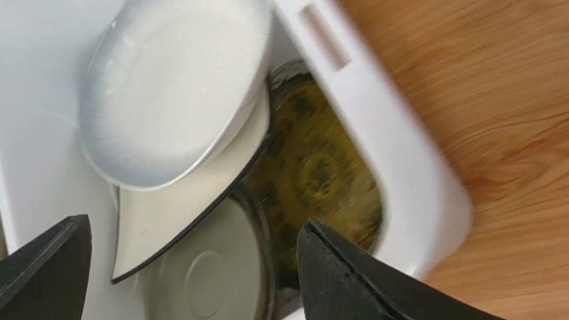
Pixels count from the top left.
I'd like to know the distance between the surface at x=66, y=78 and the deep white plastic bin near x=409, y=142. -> It's about 444 millimetres.
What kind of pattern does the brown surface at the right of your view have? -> Wood grain
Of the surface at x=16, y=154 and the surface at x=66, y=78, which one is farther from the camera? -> The more distant is the surface at x=66, y=78.
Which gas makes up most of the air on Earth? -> Nitrogen
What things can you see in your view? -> I can see a white bin holding a white bowl and several other dishes, a wooden surface, and my two dark gripper fingers.
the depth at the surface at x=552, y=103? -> 324 millimetres, roughly.
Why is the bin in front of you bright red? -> The bin isn't red; it is white.
